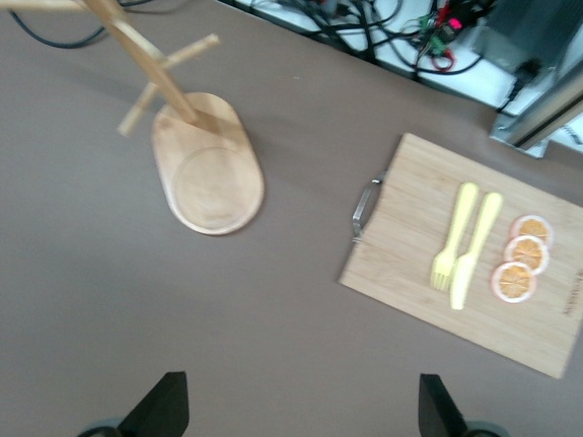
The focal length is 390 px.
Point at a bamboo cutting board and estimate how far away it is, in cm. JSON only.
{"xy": [534, 332], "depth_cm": 54.1}
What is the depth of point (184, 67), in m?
0.60
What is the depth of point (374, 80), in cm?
59.7
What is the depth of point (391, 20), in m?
0.61
